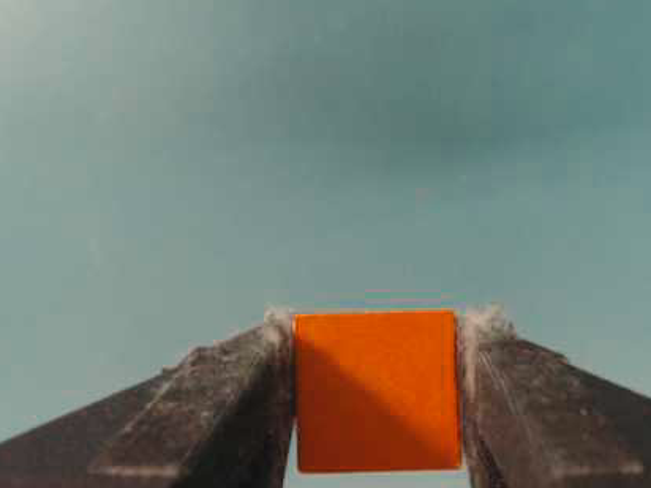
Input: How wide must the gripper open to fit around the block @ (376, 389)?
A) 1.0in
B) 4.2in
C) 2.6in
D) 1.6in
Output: A) 1.0in
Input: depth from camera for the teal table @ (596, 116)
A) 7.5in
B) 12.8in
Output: B) 12.8in
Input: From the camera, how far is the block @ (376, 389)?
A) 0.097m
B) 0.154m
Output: B) 0.154m
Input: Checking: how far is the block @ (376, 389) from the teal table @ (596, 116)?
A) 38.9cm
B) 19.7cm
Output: B) 19.7cm
